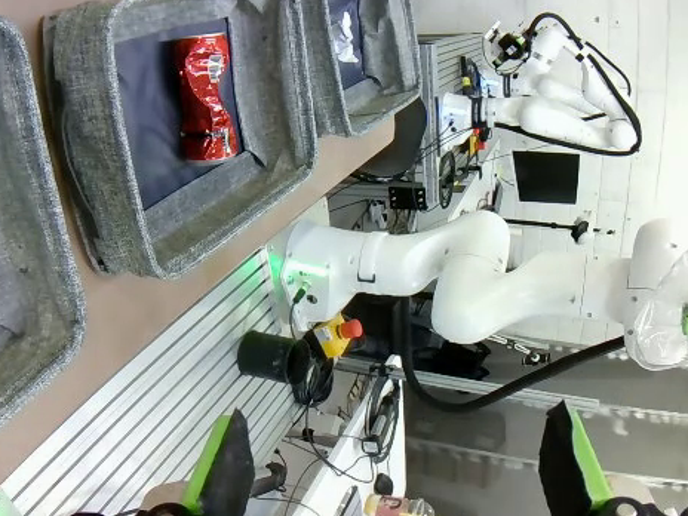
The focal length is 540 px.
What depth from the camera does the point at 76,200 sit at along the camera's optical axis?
0.395 m

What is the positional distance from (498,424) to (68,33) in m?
3.576

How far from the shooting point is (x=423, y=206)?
203.4 cm

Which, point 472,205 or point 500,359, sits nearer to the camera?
point 472,205

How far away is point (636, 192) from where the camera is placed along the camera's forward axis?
3.243m

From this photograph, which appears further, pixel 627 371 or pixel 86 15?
pixel 627 371

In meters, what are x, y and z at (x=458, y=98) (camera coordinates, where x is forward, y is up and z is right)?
(1.902, 0.592, 0.419)

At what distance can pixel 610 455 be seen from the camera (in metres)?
3.011

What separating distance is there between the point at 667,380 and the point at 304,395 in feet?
11.626

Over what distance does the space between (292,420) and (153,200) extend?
2.383 ft

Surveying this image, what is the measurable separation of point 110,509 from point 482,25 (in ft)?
11.111

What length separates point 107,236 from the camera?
1.300 feet

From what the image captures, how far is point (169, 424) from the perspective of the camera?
742 millimetres

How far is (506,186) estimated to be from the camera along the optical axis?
10.105 ft

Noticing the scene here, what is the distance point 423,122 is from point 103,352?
1.468m

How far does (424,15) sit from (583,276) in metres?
3.029

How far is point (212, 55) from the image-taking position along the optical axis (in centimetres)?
46.6

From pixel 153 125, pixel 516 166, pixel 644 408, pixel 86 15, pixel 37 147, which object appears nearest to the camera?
pixel 37 147

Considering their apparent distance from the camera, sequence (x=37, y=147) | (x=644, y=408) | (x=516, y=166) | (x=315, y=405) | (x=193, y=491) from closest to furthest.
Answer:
(x=193, y=491) < (x=37, y=147) < (x=315, y=405) < (x=516, y=166) < (x=644, y=408)

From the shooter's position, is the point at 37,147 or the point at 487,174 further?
the point at 487,174

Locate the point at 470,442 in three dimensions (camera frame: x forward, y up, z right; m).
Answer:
(3.319, -1.207, 0.828)

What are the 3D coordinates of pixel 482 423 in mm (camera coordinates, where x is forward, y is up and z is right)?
(3456, -1120, 939)

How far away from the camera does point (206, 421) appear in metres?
0.825
